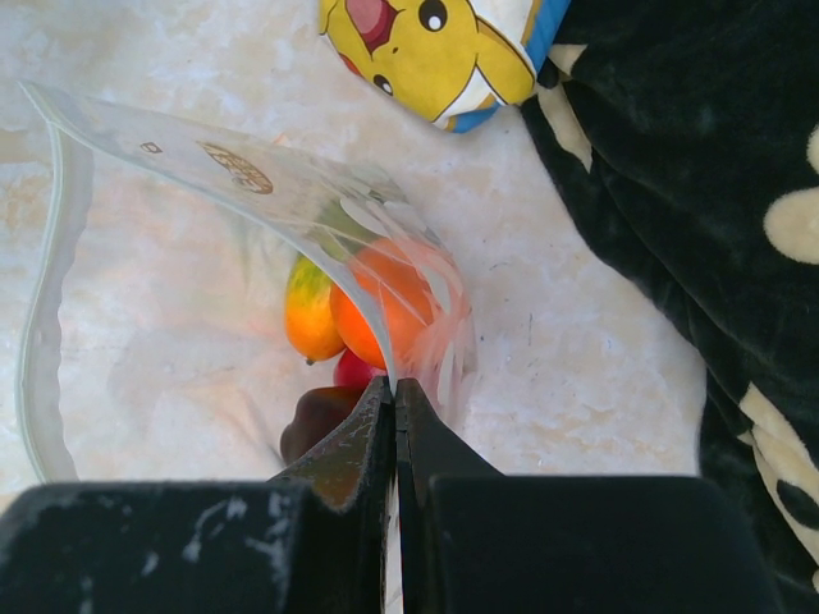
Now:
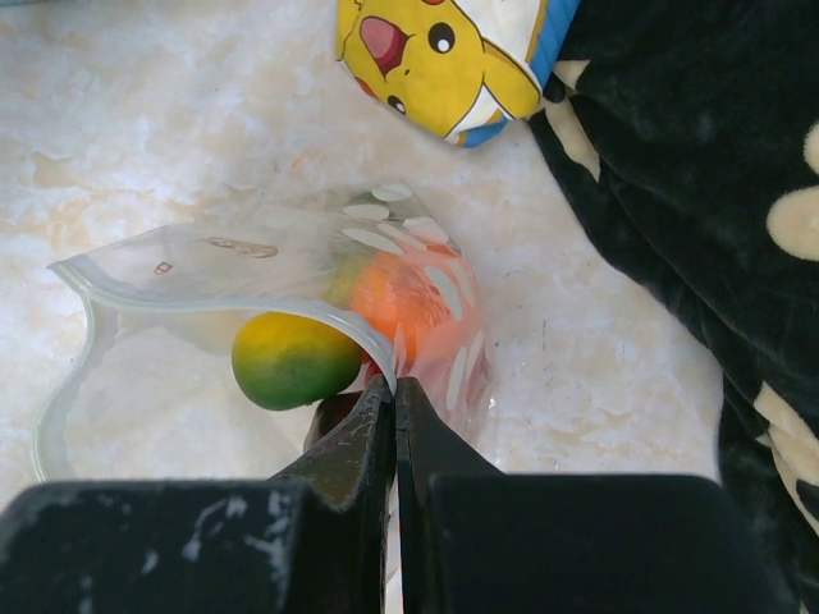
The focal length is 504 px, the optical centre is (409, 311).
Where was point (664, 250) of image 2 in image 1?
[656, 246]
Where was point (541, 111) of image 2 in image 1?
[534, 97]
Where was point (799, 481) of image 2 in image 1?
[779, 481]
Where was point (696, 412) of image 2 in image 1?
[679, 409]
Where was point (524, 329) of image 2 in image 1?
[510, 323]
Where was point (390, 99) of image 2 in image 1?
[377, 78]
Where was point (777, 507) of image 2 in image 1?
[754, 503]
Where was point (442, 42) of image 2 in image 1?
[433, 19]
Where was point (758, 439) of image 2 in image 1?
[739, 437]
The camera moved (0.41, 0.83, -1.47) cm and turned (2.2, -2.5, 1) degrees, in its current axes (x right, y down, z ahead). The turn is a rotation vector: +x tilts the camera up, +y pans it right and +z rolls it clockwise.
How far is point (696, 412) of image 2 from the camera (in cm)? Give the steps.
In image 1: (679, 409)
Lens distortion: small
With the camera's turn undone = (679, 409) rotated by (-2.2, 2.5, -1) degrees = (712, 427)
Disparity in x = 712 - 696 = 16 px
Pixels from centre = 712 - 409 = 303 px
Depth = (focal length * move right - pixels from centre * move ahead) / disparity = (504 * 0.41 - 303 * (-1.47)) / 16 = (206.64 - (-445.41)) / 16 = 652.05 / 16 = 40.8 cm
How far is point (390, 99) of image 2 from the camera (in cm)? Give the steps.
In image 1: (377, 78)
Lens distortion: small
With the camera's turn undone = (377, 78) rotated by (-2.2, 2.5, -1) degrees = (396, 102)
Disparity in x = 396 - 390 = 6 px, too small to triangulate
Estimated depth: about 38.0 cm
